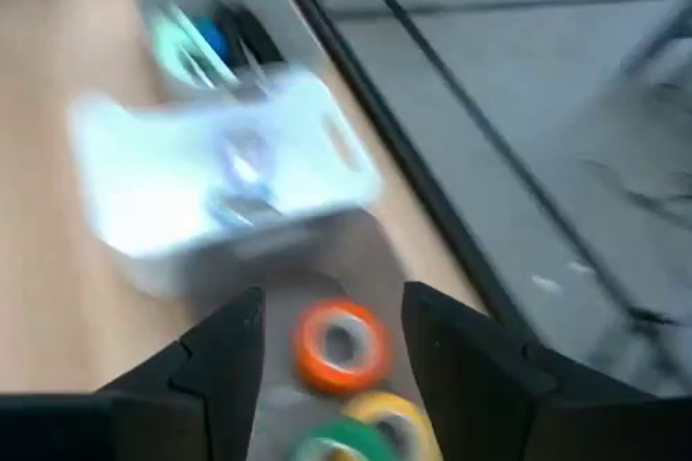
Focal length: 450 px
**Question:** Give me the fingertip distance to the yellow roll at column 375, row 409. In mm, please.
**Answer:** About 210 mm.

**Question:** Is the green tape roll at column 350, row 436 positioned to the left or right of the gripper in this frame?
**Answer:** Confirmed: right.

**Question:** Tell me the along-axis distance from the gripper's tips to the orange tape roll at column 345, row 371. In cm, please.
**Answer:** Around 15 cm to go.

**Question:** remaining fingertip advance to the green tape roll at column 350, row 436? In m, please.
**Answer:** Around 0.10 m to go.

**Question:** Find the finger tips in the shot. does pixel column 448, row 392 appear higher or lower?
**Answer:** In the shot, pixel column 448, row 392 appears lower than the finger tips.

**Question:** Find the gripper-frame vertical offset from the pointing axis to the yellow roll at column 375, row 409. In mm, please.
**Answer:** In the gripper's frame, the vertical correction needed to align with the yellow roll at column 375, row 409 is 157 mm down.

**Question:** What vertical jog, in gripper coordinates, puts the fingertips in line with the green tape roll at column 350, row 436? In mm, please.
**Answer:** The gripper's vertical error to the green tape roll at column 350, row 436, expressed in its own frame, is 151 mm down.

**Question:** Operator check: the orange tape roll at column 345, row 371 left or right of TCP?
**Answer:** Easy: right.

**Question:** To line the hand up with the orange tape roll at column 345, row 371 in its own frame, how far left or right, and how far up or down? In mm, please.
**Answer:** Move the gripper 27 mm to the right and 141 mm down.

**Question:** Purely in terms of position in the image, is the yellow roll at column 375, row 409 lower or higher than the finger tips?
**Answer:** The yellow roll at column 375, row 409 is lower in the image.

